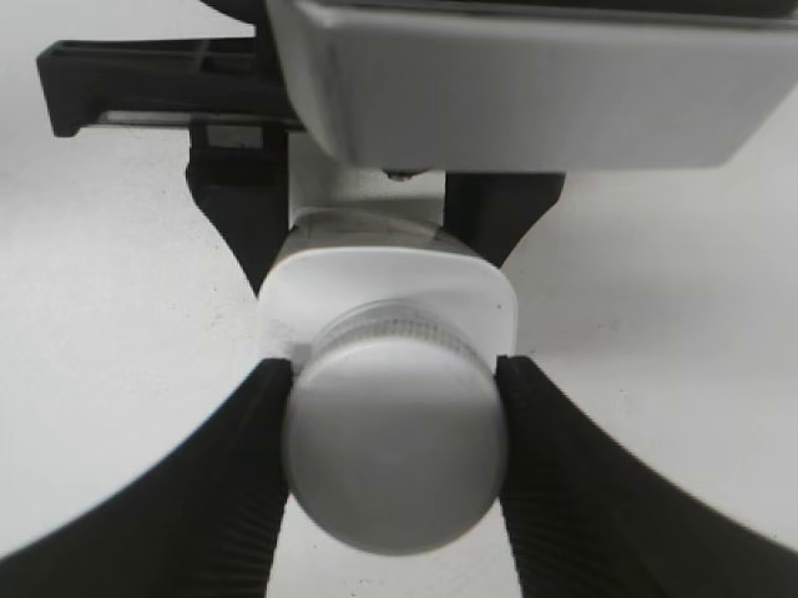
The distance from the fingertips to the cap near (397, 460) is 0.024 m.
